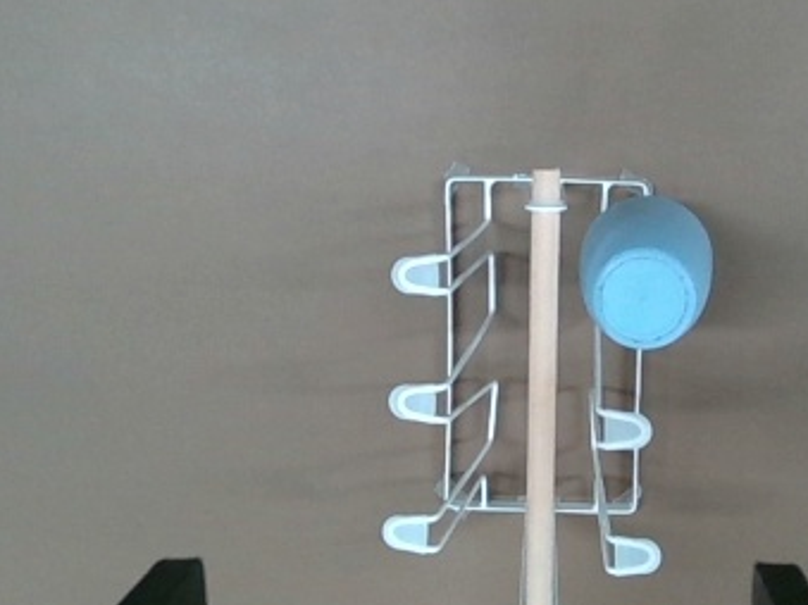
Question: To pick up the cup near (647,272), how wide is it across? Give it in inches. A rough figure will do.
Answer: 3 in.

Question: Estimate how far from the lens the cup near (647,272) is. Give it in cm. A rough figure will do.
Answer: 45 cm.

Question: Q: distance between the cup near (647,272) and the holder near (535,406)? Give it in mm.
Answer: 86 mm.

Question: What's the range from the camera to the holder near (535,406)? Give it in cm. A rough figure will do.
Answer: 46 cm.

